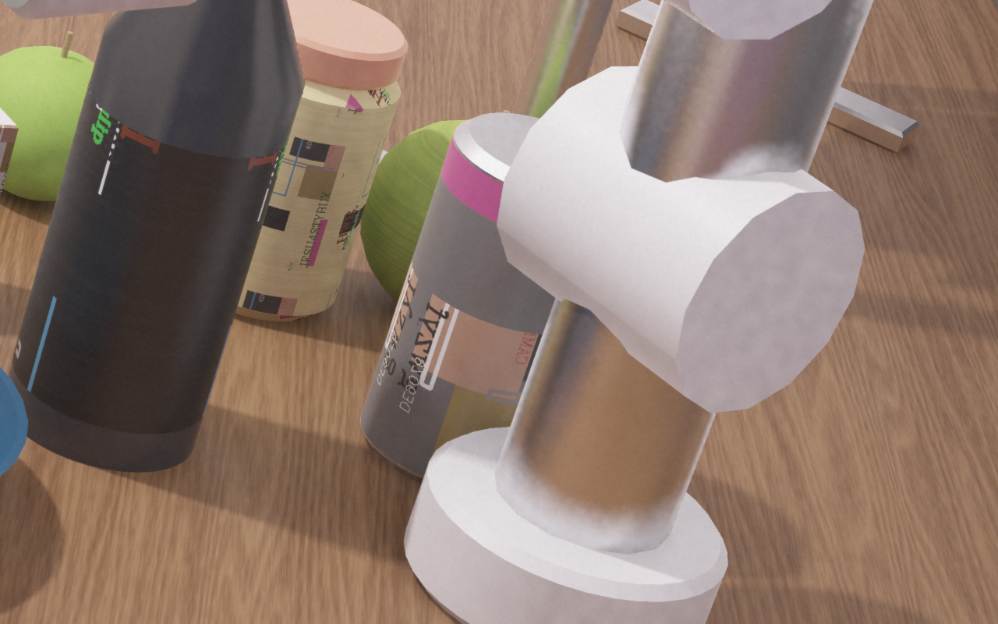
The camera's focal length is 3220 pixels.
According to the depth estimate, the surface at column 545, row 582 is 102.5 cm from the camera.
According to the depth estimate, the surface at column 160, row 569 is 101.8 cm from the camera.
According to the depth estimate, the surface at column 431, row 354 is 110.7 cm from the camera.
